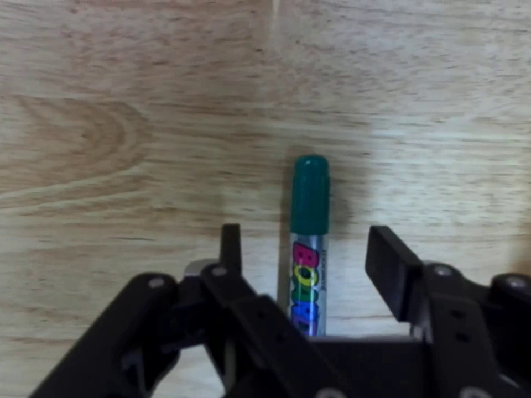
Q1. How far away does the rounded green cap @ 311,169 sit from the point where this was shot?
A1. Around 17.2 cm.

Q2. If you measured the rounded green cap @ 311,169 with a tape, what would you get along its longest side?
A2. Approximately 3.4 cm.

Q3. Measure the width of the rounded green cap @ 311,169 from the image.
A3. Just about 1.6 cm.

